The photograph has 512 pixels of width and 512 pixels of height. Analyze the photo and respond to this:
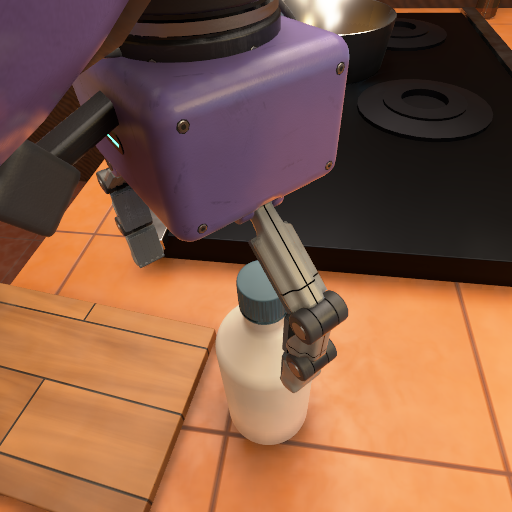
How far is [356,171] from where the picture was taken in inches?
24.97

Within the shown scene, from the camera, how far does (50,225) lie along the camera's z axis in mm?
116

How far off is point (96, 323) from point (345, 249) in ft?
1.116

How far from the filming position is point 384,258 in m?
0.514

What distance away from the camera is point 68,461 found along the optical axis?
0.373 meters

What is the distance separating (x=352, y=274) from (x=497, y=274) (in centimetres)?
18.8

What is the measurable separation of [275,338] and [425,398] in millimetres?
239

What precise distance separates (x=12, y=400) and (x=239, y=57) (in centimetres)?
45.8

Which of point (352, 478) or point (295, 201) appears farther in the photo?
point (295, 201)

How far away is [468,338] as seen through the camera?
18.45 inches

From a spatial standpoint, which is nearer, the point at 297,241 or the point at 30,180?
the point at 30,180

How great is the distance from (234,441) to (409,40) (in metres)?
1.077

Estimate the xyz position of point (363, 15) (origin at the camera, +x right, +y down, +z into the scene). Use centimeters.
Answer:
(27.7, -62.0, 97.5)

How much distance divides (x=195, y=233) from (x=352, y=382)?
1.191ft

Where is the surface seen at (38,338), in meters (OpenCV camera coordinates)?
(-0.271, 0.103, 0.472)

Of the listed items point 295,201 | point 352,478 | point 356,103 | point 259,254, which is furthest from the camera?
point 356,103

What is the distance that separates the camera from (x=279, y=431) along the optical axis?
1.189 feet

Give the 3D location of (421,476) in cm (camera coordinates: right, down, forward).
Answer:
(16.1, 21.5, 36.8)

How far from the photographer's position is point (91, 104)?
0.403 ft

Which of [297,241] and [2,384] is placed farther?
[2,384]

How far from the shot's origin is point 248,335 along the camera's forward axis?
0.947 ft

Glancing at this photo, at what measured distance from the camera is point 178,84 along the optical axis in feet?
0.345

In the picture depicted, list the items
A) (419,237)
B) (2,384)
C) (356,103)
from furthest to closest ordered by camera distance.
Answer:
(356,103)
(419,237)
(2,384)
